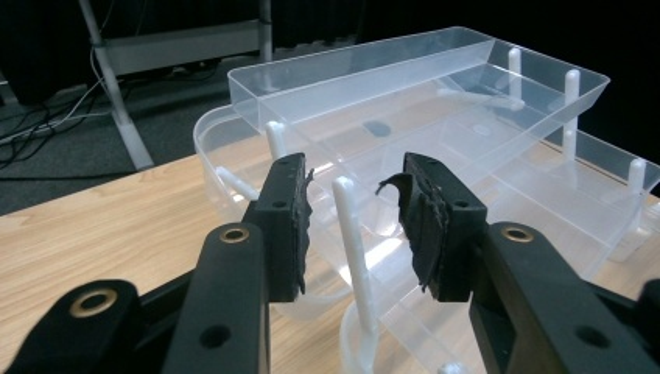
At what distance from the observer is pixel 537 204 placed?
0.923 ft

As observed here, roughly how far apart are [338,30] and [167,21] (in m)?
1.26

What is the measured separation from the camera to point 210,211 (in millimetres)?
393

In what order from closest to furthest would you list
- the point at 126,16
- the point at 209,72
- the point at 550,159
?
the point at 550,159, the point at 126,16, the point at 209,72

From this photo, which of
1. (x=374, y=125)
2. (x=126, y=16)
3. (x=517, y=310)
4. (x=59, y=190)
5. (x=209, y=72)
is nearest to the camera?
(x=517, y=310)

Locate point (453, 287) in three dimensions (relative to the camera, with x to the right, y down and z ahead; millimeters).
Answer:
(31, 25, 86)

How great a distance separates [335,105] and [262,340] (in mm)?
210

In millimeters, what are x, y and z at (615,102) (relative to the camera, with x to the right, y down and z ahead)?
(694, -207, 814)

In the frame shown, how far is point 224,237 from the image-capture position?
74 millimetres

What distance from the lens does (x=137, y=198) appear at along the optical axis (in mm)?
397

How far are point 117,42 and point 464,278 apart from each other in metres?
1.70

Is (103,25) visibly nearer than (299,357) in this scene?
No

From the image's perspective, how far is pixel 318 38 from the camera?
8.086ft

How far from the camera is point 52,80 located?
5.251ft

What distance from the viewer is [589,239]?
0.832 ft

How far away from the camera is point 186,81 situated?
77.15 inches

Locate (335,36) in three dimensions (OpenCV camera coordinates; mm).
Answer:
(41, -1136, 2544)

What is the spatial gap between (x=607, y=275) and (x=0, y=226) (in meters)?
0.66

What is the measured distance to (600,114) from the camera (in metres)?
0.85

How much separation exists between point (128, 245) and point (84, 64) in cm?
180.1

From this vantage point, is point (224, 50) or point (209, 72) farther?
point (209, 72)

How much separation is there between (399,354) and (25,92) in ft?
6.71

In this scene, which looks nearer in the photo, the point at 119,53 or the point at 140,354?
the point at 140,354
